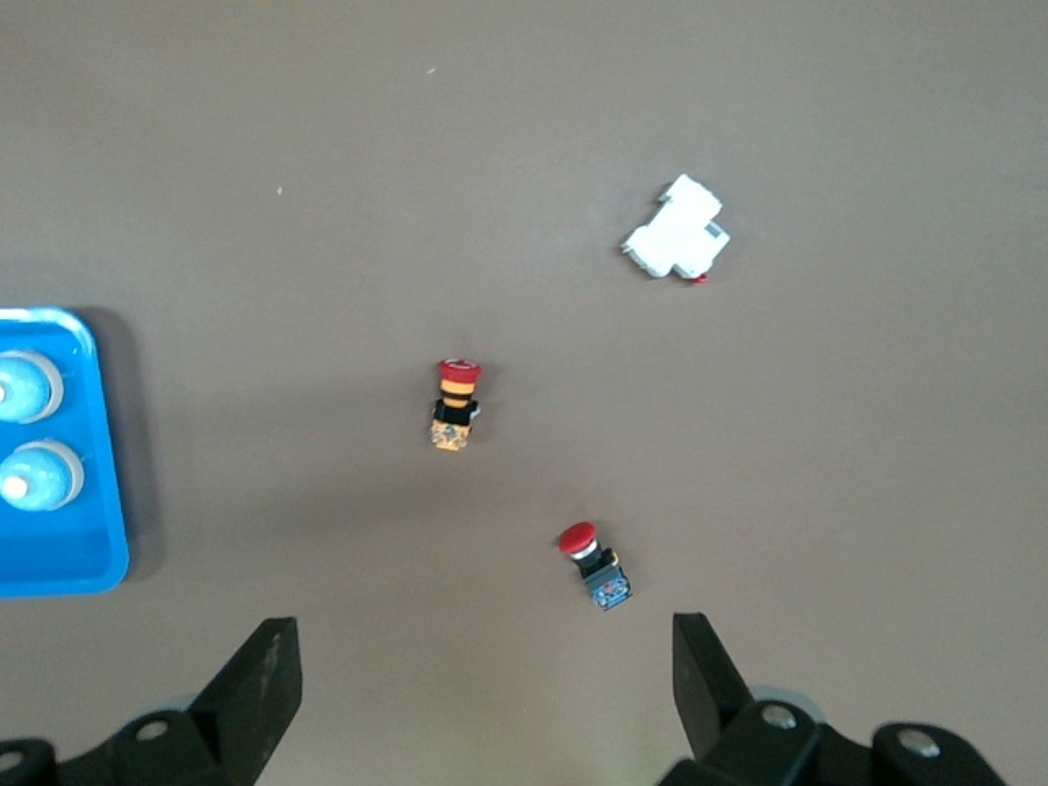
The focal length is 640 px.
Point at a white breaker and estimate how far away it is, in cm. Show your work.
Position in the image: (673, 231)
Opposite edges: (651, 275), (715, 196)
Size in the image = sqrt((715 - 651)^2 + (275 - 196)^2) = 102 px
True size: about 8.3 cm
Depth = focal length * true size / size in the image = 640 * 8.3 / 102 = 52.1 cm
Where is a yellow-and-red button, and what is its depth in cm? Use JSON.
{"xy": [454, 405], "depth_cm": 56.0}
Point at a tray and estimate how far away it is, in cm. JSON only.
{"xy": [76, 573], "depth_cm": 59.2}
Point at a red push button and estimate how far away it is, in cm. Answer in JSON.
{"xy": [595, 564], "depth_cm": 59.1}
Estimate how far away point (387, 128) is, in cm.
54.5
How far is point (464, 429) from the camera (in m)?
0.563
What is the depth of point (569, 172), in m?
0.553
